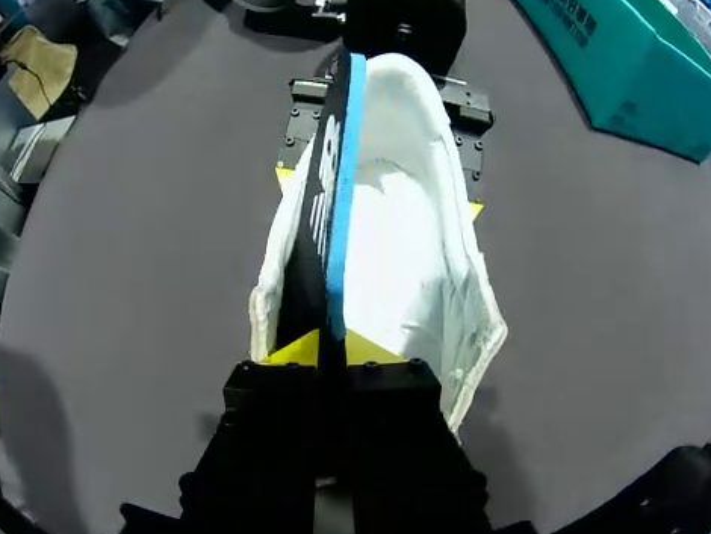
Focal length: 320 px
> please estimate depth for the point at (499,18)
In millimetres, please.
319 millimetres.
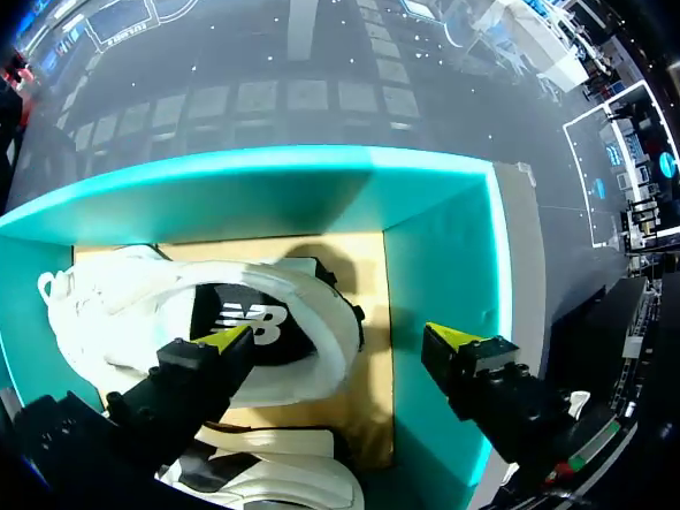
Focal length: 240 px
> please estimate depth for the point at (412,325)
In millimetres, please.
175 millimetres.
